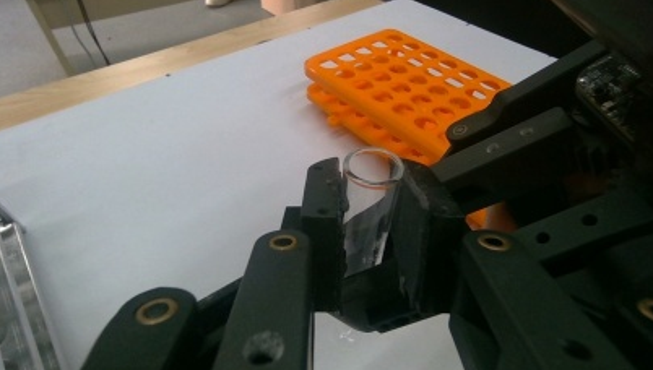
please estimate depth for the surface at (x=65, y=169)
Answer in a sentence.
=> From where the picture was taken, the surface at (x=65, y=169) is about 288 millimeters away.
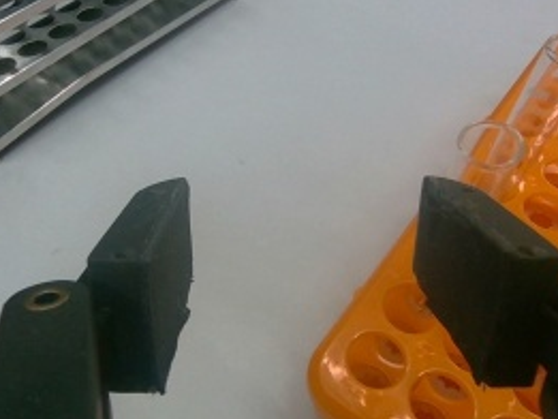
please estimate depth for the surface at (x=120, y=90)
Answer in a sentence.
=> From where the picture was taken, the surface at (x=120, y=90) is about 327 millimeters away.
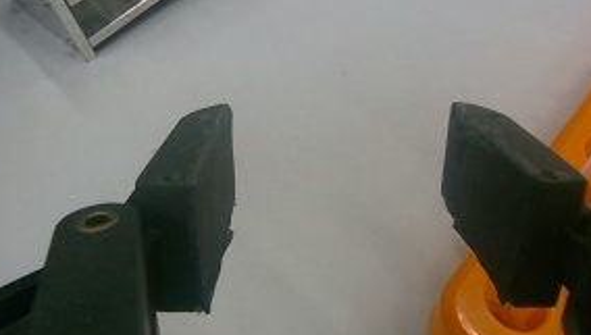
please estimate depth for the surface at (x=533, y=261)
Answer in a sentence.
=> From where the picture was taken, the surface at (x=533, y=261) is about 78 millimeters away.
